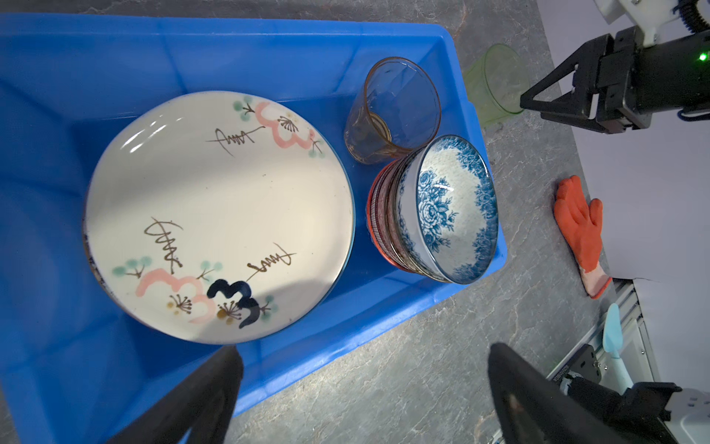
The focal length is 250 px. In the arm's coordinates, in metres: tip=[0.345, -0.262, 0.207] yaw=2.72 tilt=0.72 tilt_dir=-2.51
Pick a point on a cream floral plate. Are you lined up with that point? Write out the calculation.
Cream floral plate: pixel (220, 224)
Going straight down, the gripper lands at: (293, 301)
Gap right in the picture ~ -0.063 m
Gap up in the picture ~ 0.064 m
Picture right, in the arm's axes = (cos(yaw), sin(yaw)) = (cos(2.72), sin(2.72)) = (-0.912, 0.409)
Picture up, in the arm's axes = (-sin(yaw), cos(yaw)) = (-0.409, -0.912)
Move = gap right * picture right + gap up * picture up = -0.063 * (-0.912, 0.409) + 0.064 * (-0.409, -0.912) = (0.031, -0.084) m
Target = tip + move = (0.345, -0.262) + (0.031, -0.084) = (0.376, -0.346) m
Distance to move = sqrt(0.031**2 + (-0.084)**2) = 0.090 m
Lined up (within 0.02 m)? 0.090 >= 0.02, so no
